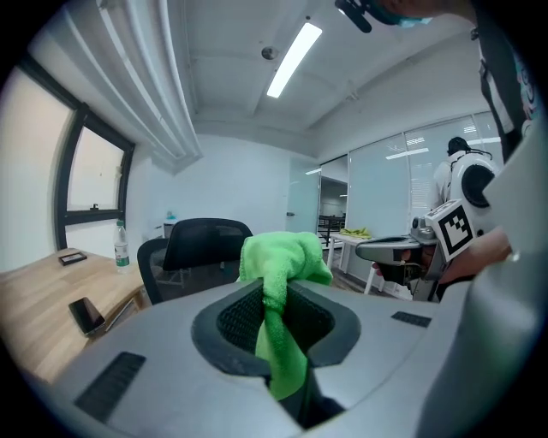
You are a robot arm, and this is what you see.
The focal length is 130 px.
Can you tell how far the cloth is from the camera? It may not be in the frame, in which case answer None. 0.10 m
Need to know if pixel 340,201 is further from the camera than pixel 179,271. Yes
